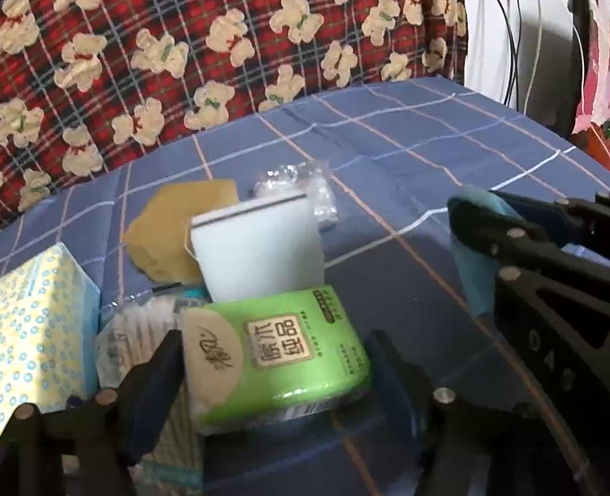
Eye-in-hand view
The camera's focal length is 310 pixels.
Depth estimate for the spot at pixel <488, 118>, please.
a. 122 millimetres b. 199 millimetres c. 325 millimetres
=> c
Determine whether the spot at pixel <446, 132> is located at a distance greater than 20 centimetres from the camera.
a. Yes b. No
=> a
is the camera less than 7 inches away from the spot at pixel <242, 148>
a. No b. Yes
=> a
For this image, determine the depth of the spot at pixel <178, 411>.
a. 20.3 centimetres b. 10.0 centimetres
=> b
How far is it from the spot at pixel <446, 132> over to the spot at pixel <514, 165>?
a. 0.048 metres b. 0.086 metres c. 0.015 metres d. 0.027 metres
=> b
